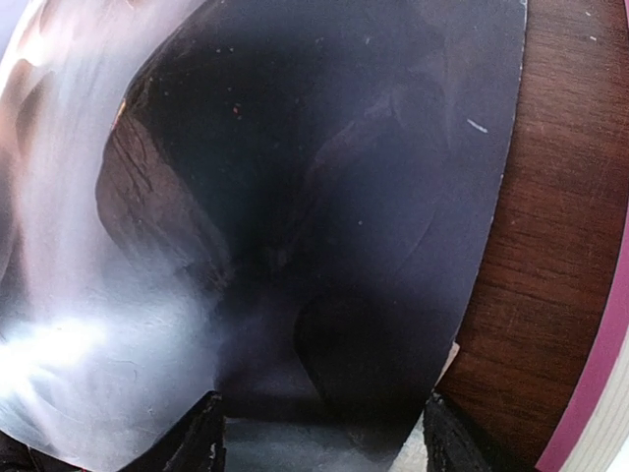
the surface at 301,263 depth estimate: 10 centimeters
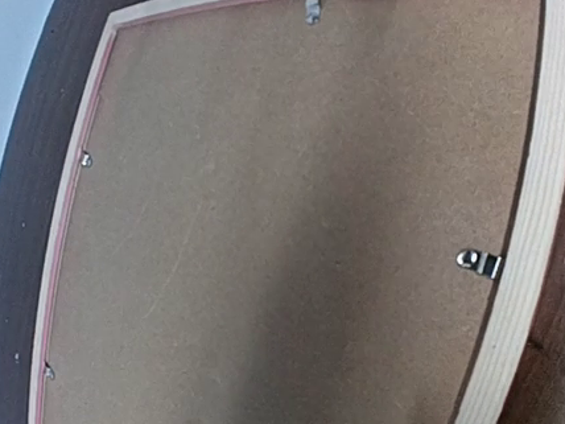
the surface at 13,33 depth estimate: 48 centimeters
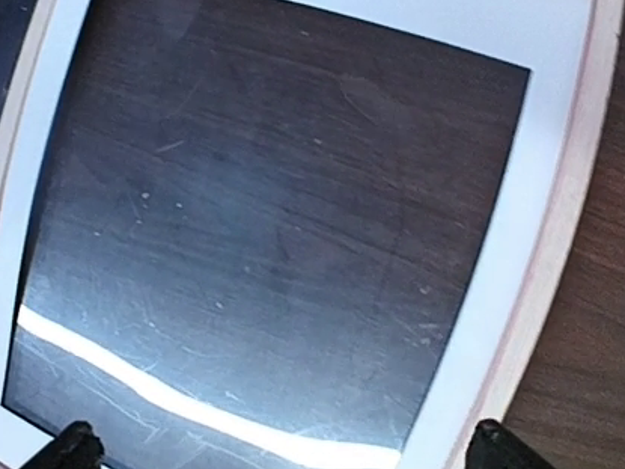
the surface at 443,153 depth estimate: 25 centimeters
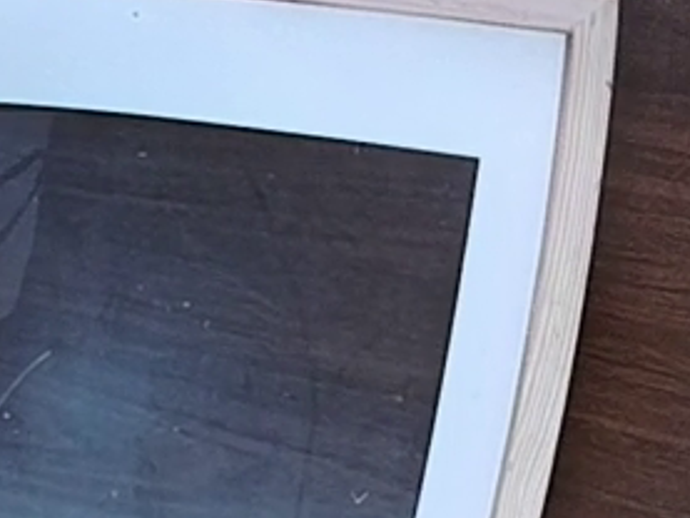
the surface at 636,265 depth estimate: 29 centimeters
